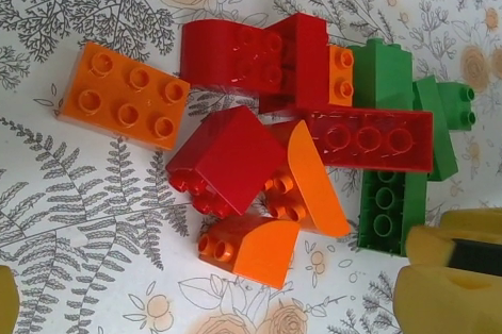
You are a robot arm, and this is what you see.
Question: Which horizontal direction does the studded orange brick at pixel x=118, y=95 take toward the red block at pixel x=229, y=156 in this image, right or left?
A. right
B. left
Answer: A

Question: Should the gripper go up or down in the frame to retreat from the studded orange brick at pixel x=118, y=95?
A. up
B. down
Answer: B

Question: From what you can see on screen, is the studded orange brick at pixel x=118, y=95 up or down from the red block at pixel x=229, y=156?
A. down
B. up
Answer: B

